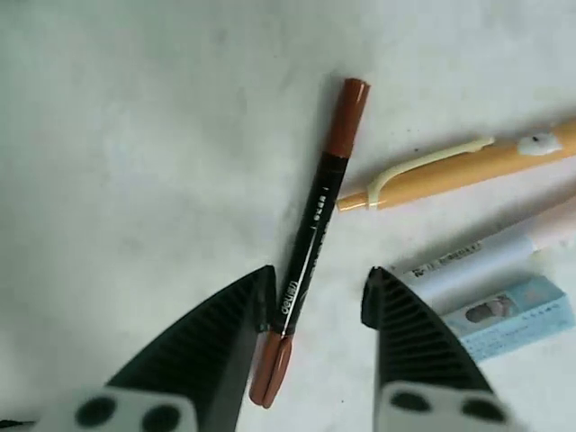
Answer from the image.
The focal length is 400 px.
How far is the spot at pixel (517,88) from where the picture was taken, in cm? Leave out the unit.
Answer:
14.5
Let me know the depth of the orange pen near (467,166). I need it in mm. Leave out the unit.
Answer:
148
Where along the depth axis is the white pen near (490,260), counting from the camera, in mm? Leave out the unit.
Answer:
165
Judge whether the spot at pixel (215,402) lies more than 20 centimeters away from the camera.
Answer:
Nope.
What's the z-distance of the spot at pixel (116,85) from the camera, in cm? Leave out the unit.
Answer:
14.4
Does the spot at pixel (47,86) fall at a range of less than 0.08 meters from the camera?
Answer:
Nope.
